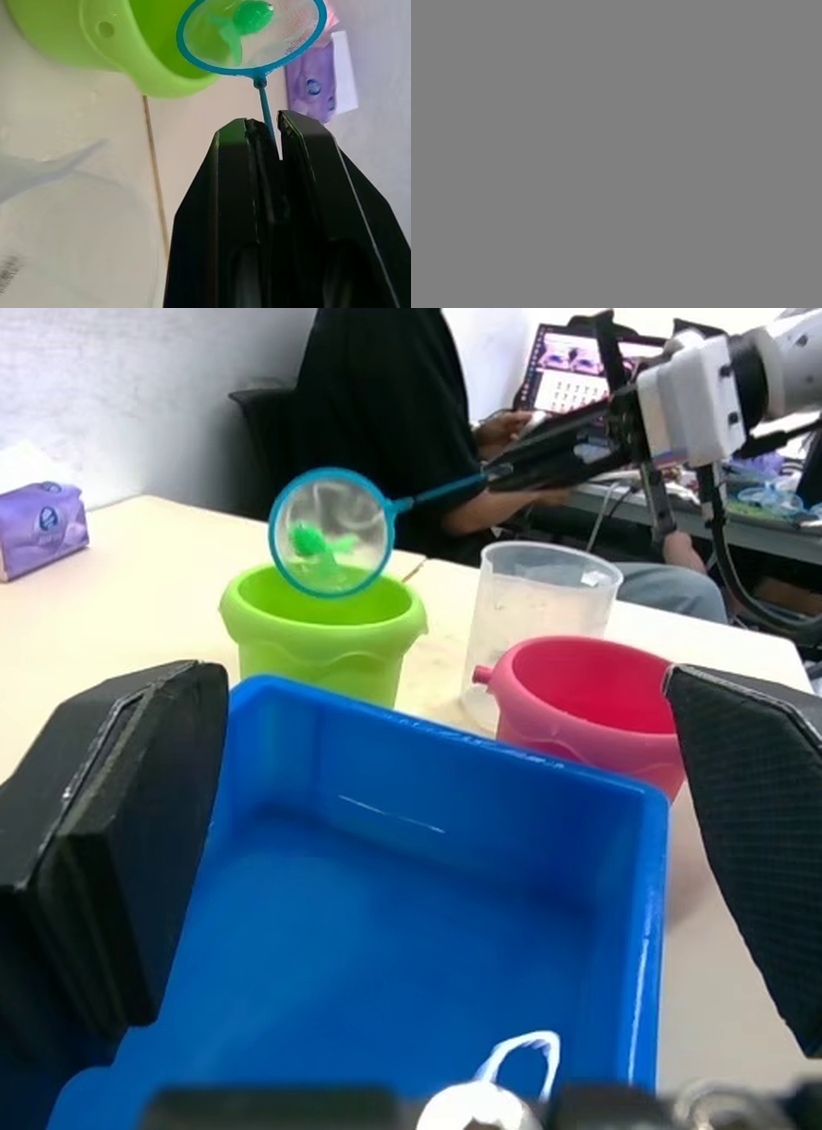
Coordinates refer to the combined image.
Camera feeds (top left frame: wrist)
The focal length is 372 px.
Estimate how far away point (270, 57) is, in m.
0.169
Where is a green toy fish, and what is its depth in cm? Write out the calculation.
Location: (243, 16)
Edge pixels: (224, 41), (272, 17)
Apparent size = √((272 − 224)² + (41 − 17)²) = 54 px
Real size ≈ 2.6 cm
Distance from the camera = focal length × real size ÷ apparent size = 372 × 2.6 ÷ 54 = 17.9 cm
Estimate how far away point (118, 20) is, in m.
0.148
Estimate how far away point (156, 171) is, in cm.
30.0
